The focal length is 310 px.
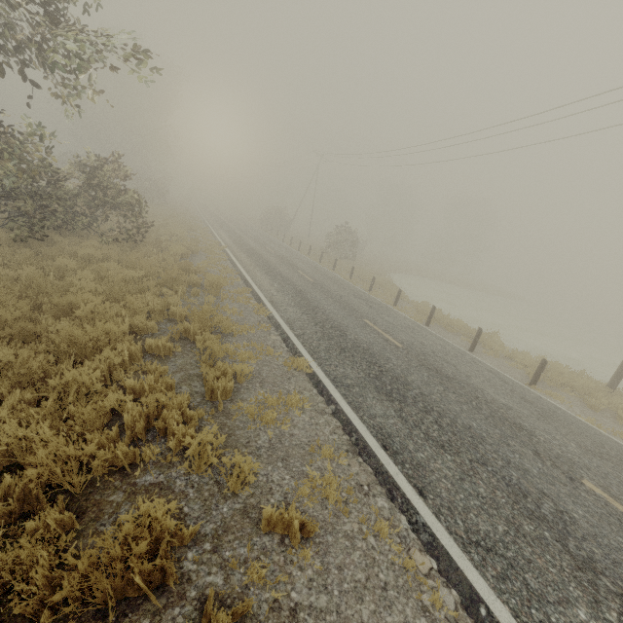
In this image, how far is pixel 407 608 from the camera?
10.2ft

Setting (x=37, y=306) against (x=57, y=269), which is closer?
(x=37, y=306)

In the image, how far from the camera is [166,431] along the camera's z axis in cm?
436

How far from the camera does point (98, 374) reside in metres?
4.58

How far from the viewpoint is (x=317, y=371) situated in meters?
7.07

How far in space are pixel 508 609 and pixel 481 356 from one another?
10.4 m

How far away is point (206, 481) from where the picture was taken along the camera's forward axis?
3.85 metres

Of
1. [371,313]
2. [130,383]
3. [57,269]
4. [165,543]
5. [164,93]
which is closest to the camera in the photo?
[165,543]

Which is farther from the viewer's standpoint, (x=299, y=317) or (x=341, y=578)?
(x=299, y=317)

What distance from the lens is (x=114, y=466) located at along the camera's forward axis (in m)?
3.79

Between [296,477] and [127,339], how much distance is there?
4211 millimetres

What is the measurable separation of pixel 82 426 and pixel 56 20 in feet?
25.7

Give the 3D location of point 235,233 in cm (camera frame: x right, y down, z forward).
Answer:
(-687, -704, 2800)

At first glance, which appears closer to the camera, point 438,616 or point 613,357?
point 438,616

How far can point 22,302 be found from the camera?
238 inches

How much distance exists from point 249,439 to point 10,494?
2.63m

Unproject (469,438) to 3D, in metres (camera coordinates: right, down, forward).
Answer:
(2.98, 2.40, 5.88)

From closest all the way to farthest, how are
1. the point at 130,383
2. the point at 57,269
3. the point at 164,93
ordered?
the point at 130,383 → the point at 57,269 → the point at 164,93

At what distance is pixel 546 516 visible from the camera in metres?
4.47

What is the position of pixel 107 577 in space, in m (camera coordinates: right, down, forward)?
(-1.80, 2.35, 2.75)
